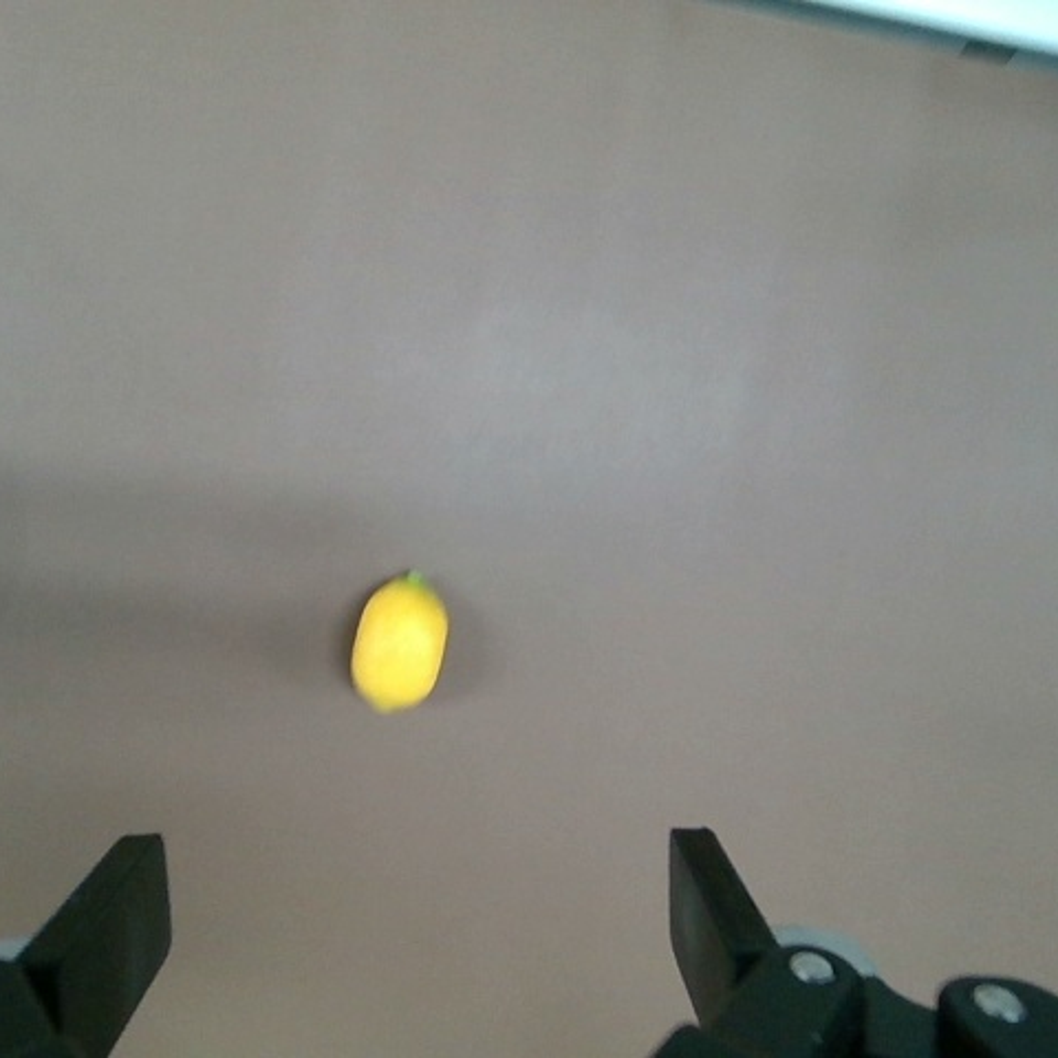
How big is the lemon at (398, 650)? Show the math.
True size ≈ 9.4 cm
Opposite edges: (386, 710), (414, 571)
Size in the image = sqrt((414 - 386)^2 + (710 - 571)^2) = 142 px
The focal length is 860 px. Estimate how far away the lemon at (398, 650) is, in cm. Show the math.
Distance = focal length * true size / size in the image = 860 * 9.4 / 142 = 56.9 cm
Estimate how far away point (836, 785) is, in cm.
63.9
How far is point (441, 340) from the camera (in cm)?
58.4
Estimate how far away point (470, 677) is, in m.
0.61
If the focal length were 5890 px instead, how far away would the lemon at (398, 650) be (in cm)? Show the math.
Distance = focal length * true size / size in the image = 5890 * 9.4 / 142 = 389.9 cm
